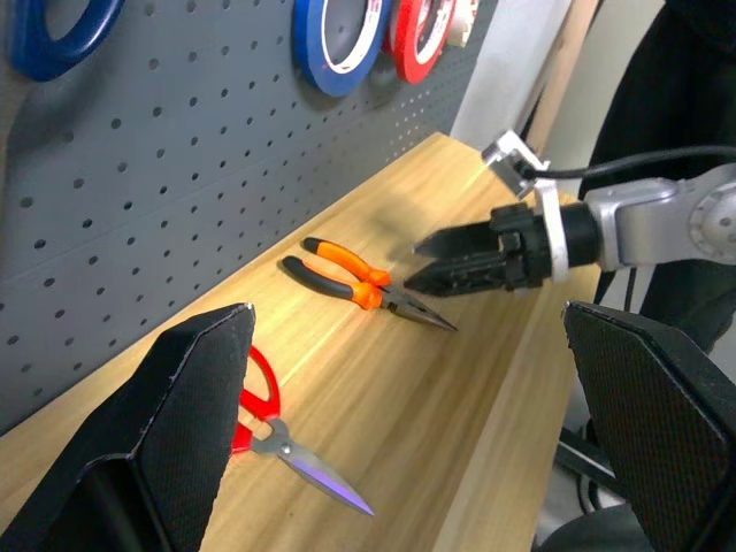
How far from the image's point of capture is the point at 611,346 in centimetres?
8.6

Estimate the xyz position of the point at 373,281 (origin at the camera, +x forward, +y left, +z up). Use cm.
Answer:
(40.2, -0.6, 0.0)

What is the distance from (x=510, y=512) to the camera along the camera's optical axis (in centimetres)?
29.1

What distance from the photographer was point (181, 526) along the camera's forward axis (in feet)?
0.223

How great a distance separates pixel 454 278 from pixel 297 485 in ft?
0.645

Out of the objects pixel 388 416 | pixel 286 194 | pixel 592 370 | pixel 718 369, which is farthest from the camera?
pixel 286 194

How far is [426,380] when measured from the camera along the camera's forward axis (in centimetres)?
35.1

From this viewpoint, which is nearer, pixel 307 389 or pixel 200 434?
pixel 200 434

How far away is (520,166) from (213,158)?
0.217 m

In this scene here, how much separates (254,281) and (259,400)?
0.117 metres

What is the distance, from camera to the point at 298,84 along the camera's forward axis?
328 millimetres

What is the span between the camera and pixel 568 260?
34.3 cm

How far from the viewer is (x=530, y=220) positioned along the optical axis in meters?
0.337

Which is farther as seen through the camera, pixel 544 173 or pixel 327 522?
pixel 544 173

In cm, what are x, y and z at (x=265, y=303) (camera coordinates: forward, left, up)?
(37.0, 8.3, -1.8)

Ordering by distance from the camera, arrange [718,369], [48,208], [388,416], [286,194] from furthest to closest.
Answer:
[286,194]
[388,416]
[48,208]
[718,369]

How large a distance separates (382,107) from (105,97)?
31.3 cm

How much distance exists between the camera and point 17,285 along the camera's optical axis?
0.225 meters

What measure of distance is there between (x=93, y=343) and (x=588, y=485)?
104.7 cm

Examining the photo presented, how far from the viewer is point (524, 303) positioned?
0.439m

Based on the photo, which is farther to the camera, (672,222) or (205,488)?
(672,222)

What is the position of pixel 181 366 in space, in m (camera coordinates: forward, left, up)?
(0.070, 0.029, -0.013)

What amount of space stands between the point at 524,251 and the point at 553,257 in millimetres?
21
